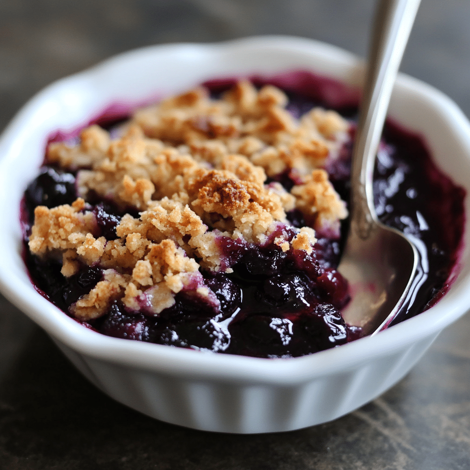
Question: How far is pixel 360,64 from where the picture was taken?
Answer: about 25.2 centimeters

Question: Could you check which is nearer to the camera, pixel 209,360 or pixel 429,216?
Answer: pixel 209,360

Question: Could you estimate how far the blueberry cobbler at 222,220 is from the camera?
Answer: about 19.2 centimeters

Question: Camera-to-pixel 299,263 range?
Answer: about 18.7 centimeters

